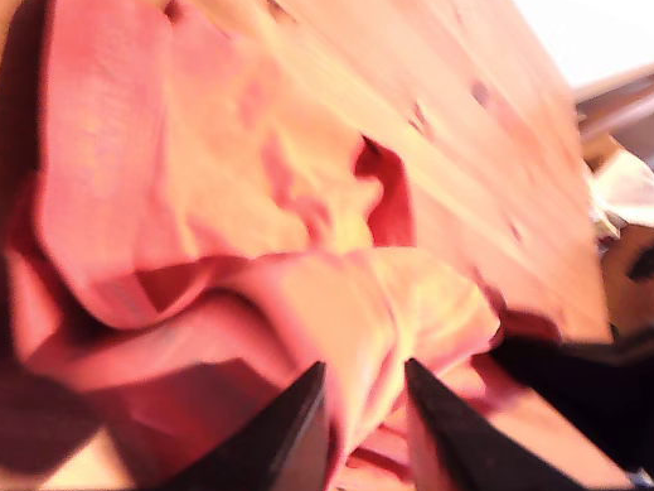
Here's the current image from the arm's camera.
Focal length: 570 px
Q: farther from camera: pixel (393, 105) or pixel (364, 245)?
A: Pixel (393, 105)
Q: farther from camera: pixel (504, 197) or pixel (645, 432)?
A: Pixel (504, 197)
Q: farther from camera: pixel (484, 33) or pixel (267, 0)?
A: Pixel (484, 33)
